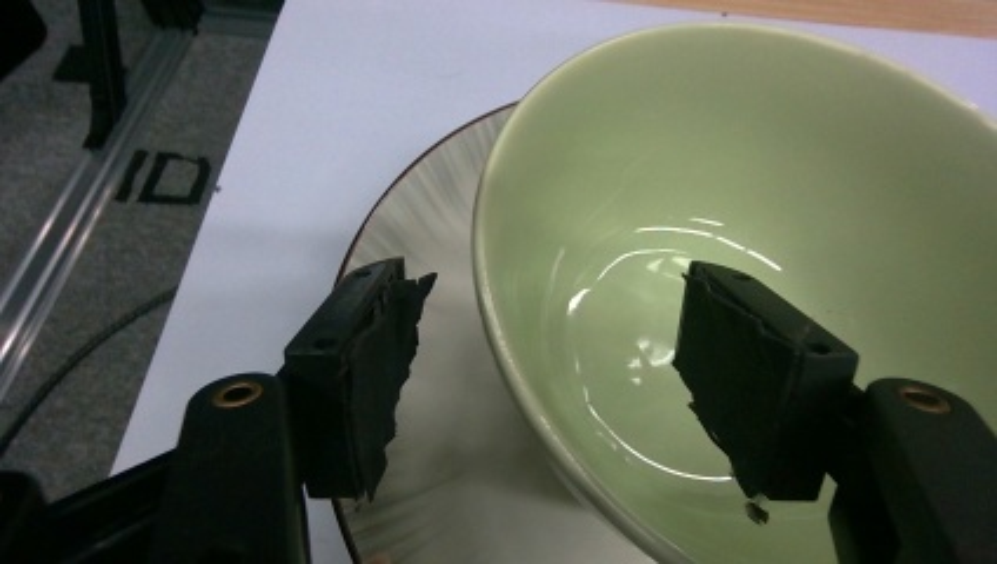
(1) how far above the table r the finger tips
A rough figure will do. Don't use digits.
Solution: Forty-two millimetres.
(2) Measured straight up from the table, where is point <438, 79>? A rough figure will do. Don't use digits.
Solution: Zero millimetres.
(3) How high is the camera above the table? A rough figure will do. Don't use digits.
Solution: One hundred forty-six millimetres.
